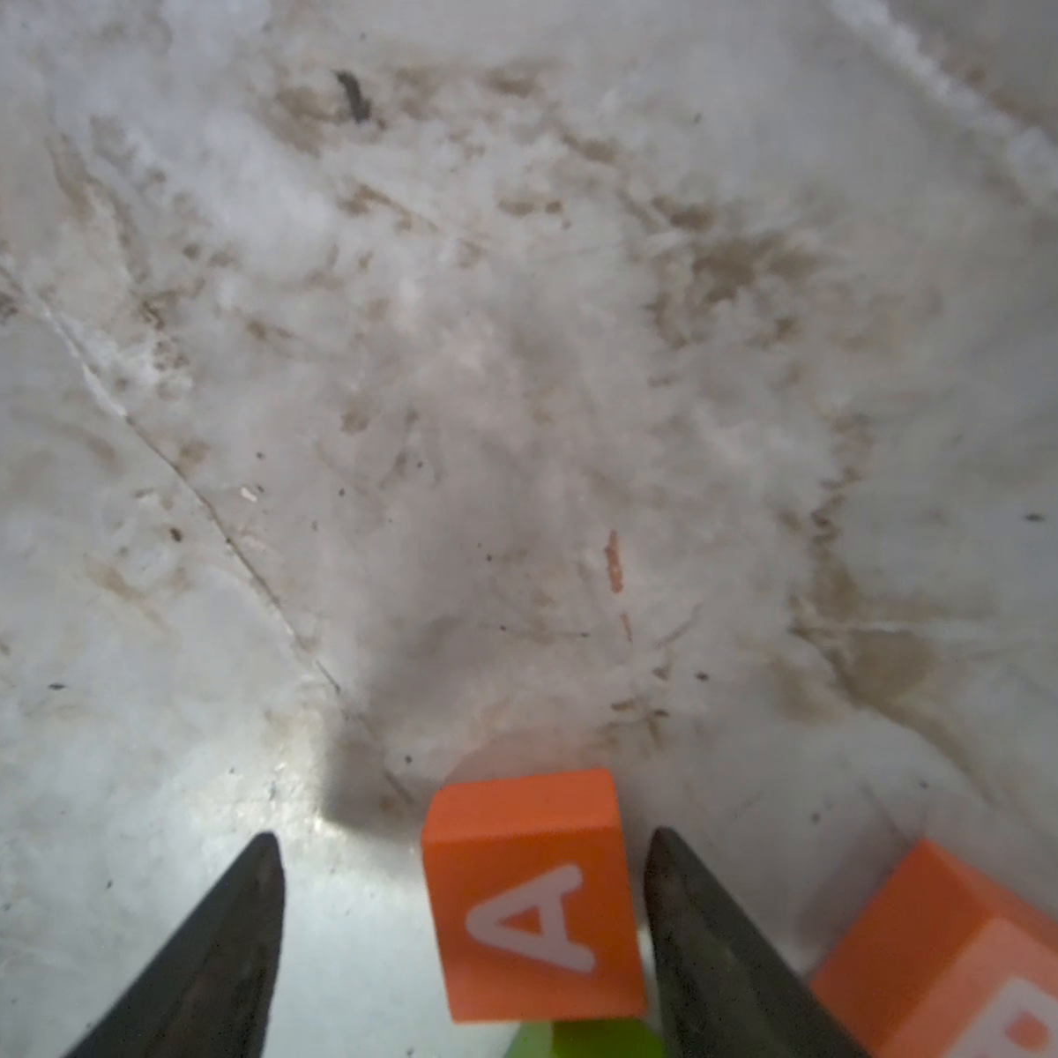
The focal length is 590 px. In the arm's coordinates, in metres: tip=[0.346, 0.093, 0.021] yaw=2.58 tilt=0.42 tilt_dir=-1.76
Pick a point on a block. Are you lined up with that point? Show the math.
Block: pixel (521, 843)
Where the gripper would land: (469, 862)
Offset right in the picture ≈ 0.009 m
Offset up in the picture ≈ 0.008 m
Picture right, in the arm's axes = (cos(yaw), sin(yaw)) = (cos(2.58), sin(2.58)) = (-0.846, 0.533)
Picture up, in the arm's axes = (-sin(yaw), cos(yaw)) = (-0.533, -0.846)
Move = offset right × picture right + offset up × picture up = 0.009 × (-0.846, 0.533) + 0.008 × (-0.533, -0.846) = (-0.012, -0.002) m
New position = tip + move = (0.346, 0.093) + (-0.012, -0.002) = (0.334, 0.091) m
Length of the move = √((-0.012)² + (-0.002)²) = 0.012 m
Lined up (within 0.02 m)? 0.012 < 0.02, so yes
